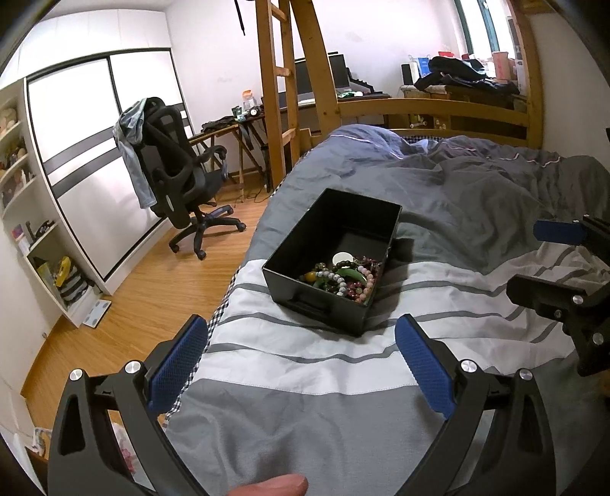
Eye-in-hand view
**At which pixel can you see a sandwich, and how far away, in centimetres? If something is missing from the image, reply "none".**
none

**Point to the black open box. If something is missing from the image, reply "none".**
(332, 260)

